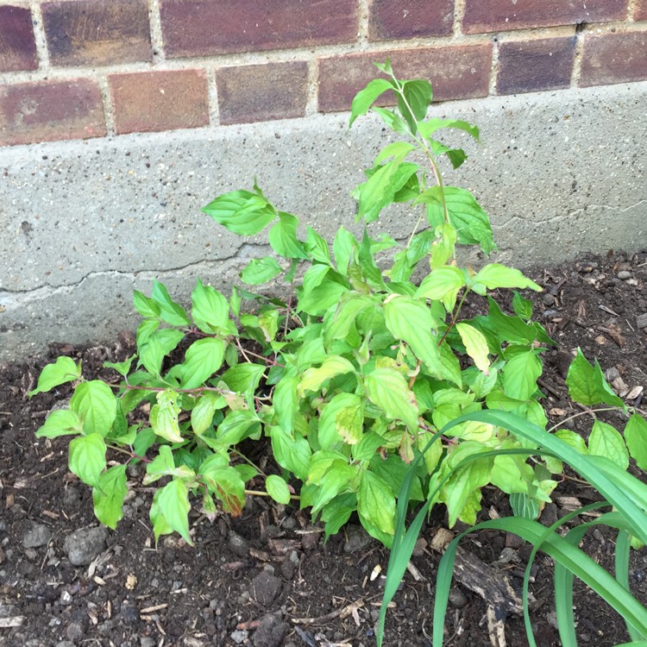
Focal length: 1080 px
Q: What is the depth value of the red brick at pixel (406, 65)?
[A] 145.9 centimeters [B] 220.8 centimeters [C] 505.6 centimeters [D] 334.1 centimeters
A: [A] 145.9 centimeters
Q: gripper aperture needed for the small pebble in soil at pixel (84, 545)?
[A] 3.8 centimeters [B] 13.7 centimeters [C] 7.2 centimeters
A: [A] 3.8 centimeters
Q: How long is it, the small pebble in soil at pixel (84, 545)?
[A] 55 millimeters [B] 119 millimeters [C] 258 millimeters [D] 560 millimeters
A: [A] 55 millimeters
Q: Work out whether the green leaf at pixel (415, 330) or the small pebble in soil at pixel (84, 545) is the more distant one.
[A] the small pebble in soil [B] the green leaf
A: [A] the small pebble in soil
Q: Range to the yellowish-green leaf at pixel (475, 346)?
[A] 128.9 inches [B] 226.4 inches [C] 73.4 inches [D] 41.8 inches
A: [D] 41.8 inches
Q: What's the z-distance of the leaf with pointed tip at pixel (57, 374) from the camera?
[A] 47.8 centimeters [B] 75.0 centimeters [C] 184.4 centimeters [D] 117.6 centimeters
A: [D] 117.6 centimeters
